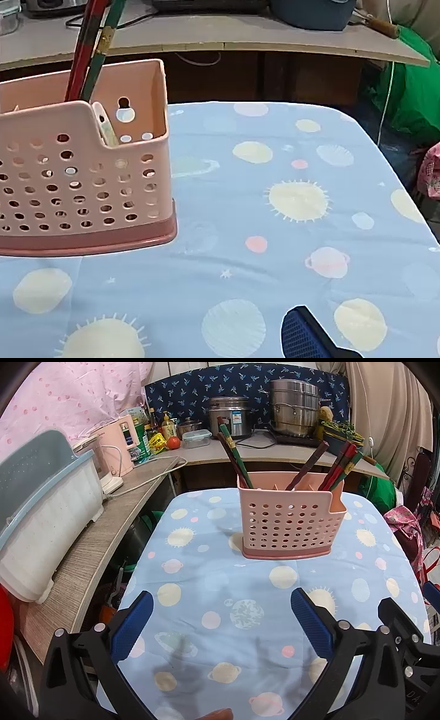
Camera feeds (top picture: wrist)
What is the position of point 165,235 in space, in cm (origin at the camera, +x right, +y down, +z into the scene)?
(-4.8, 5.0, 32.8)

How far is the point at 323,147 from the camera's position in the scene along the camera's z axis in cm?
46.4

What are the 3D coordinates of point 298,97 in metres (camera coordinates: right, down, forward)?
(0.201, -0.200, 0.910)

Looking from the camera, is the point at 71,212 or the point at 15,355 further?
the point at 71,212

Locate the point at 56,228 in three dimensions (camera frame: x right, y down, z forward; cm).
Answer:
(-13.8, 4.1, 29.3)

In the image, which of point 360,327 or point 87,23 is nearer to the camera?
point 87,23

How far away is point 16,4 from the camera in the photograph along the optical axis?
78.9cm

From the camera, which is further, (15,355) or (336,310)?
(336,310)

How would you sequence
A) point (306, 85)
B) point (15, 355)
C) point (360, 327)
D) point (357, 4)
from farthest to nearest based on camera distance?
point (357, 4), point (306, 85), point (360, 327), point (15, 355)

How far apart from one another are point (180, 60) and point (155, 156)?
55.6cm

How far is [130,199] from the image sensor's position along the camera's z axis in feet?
0.957

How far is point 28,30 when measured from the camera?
781 millimetres

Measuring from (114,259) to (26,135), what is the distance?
13.3 cm

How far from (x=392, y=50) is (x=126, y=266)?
772 mm

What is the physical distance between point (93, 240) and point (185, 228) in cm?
8.4

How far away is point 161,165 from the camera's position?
28.2cm

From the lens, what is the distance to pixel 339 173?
1.390 feet

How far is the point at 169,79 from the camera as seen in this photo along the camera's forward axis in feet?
2.623

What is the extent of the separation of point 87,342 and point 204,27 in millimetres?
687

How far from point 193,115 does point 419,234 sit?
325mm

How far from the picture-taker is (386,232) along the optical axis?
1.151 feet

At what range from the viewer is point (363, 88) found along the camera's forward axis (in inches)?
38.19

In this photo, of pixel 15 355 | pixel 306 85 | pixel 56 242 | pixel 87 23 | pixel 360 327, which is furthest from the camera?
pixel 306 85
